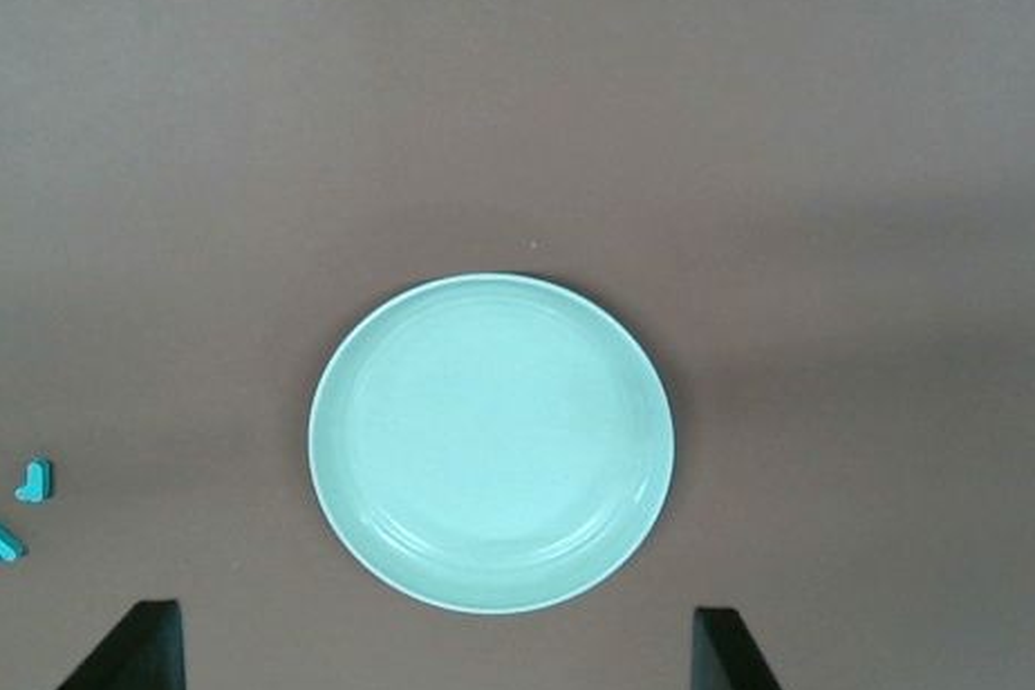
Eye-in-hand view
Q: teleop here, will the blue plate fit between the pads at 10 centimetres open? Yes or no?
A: No.
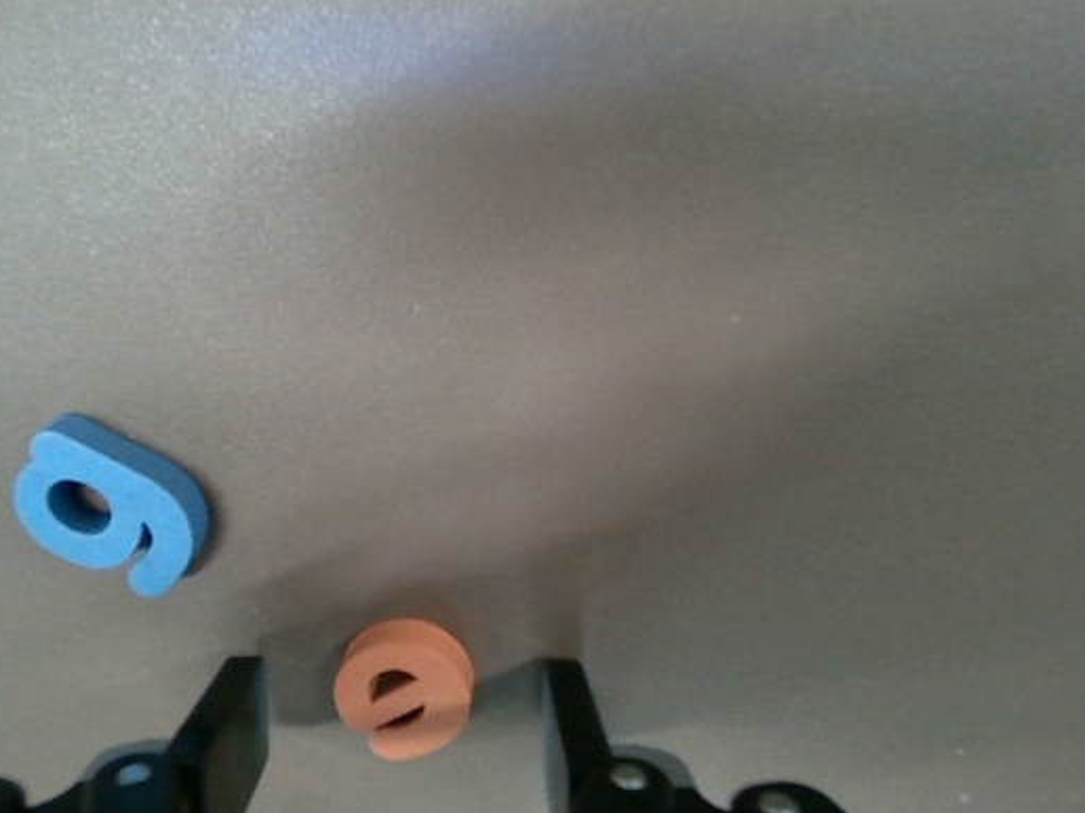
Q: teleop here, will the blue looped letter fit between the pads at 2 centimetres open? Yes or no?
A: No.
